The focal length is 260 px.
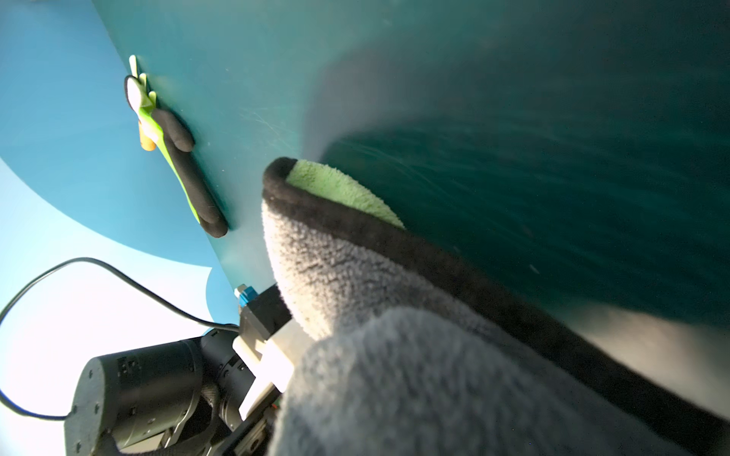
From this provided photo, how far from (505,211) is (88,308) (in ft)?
2.370

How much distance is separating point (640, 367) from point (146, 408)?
27.1cm

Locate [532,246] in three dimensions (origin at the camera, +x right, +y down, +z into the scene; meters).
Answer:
(0.050, 0.007, 0.076)

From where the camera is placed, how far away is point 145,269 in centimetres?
53.6

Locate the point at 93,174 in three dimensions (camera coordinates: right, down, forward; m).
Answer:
(-0.493, -0.083, 0.467)

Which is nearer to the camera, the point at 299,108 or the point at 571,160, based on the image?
the point at 571,160

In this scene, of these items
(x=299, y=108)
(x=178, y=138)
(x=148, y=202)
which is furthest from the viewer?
(x=148, y=202)

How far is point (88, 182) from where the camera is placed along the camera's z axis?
46.5 cm

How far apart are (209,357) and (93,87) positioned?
0.533 meters

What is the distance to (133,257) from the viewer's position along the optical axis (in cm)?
52.0

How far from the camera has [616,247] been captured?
0.061 meters

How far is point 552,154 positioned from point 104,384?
0.265 m

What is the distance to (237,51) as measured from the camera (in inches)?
5.30

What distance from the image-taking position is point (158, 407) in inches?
7.39

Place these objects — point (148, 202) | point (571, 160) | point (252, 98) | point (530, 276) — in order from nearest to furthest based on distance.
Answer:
point (571, 160)
point (530, 276)
point (252, 98)
point (148, 202)

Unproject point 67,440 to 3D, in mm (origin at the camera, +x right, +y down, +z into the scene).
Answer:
(-211, 145, 182)

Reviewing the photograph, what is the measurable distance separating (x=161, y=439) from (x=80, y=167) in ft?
1.624

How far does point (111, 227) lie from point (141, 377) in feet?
1.516

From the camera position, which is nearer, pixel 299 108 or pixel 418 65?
pixel 418 65

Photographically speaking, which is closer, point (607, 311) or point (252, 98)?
point (607, 311)

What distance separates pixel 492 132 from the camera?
0.068 meters

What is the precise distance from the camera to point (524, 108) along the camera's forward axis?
62 mm

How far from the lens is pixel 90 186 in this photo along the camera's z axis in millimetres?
467
